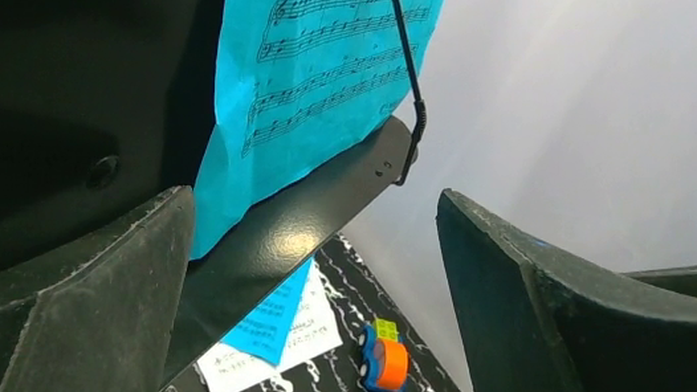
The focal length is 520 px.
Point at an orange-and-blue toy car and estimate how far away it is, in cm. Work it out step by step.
Pixel: (383, 360)
Edge pixels: (362, 358), (409, 357)
Size in the image = √((409 − 362)² + (358 − 357)²) = 47 px
True size ≈ 6.5 cm
Distance from the camera = focal length × true size ÷ size in the image = 520 × 6.5 ÷ 47 = 71.9 cm
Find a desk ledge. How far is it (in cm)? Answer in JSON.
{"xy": [293, 229], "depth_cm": 22.3}
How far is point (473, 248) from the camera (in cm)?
11.6
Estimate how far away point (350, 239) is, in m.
0.931
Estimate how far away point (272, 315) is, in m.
0.724
